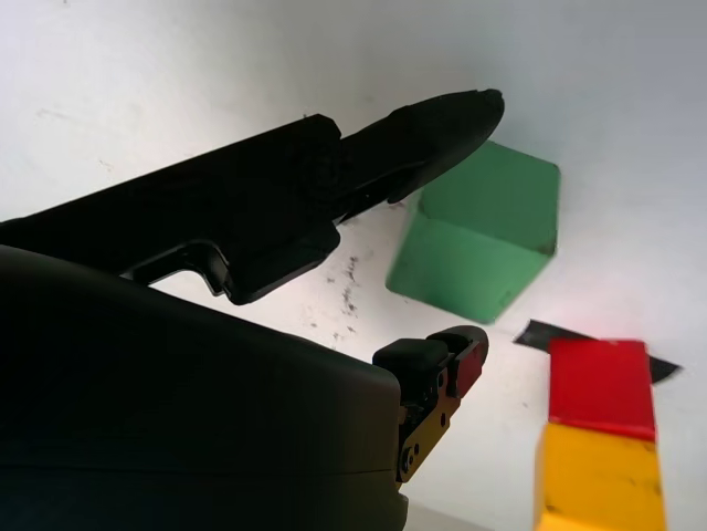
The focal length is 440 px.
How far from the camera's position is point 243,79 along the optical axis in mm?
178

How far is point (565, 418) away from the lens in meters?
0.217

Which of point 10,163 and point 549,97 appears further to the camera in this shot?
point 10,163

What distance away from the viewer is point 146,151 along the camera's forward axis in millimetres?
231

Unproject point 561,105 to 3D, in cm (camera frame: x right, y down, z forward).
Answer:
(6.8, -5.5, 14.7)

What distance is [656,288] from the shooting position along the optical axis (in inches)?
7.77

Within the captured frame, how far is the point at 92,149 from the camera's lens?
24.5 cm

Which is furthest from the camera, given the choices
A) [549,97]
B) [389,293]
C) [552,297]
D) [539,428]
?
[539,428]

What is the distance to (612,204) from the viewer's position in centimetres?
17.1

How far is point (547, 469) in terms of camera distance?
0.671 feet

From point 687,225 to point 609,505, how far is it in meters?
0.125

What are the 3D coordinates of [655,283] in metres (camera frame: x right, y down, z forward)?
(0.133, 0.008, 0.196)

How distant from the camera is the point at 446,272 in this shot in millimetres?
155

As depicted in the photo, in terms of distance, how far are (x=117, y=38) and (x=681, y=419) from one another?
0.378 meters

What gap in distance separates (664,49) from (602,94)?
0.063 feet

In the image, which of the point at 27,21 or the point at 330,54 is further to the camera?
the point at 27,21

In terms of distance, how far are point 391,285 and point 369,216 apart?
55 millimetres

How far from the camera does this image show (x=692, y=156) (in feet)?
0.485

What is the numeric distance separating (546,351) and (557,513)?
0.308ft

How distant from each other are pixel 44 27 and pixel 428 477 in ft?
1.893

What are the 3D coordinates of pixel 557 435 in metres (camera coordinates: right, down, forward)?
(0.097, 0.084, 0.214)

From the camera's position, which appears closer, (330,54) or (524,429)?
(330,54)

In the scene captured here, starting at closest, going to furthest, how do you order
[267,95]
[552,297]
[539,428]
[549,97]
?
[549,97]
[267,95]
[552,297]
[539,428]
